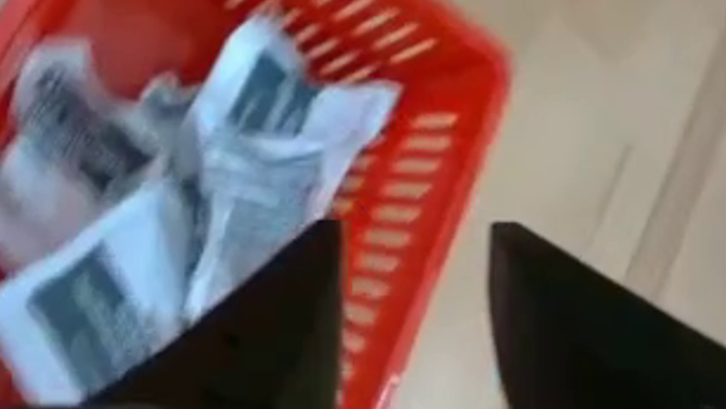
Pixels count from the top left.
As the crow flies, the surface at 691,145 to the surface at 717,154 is two centimetres.
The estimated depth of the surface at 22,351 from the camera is eighteen centimetres.
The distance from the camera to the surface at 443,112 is twenty-one centimetres.
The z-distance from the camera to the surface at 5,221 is nineteen centimetres.
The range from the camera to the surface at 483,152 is twenty centimetres.
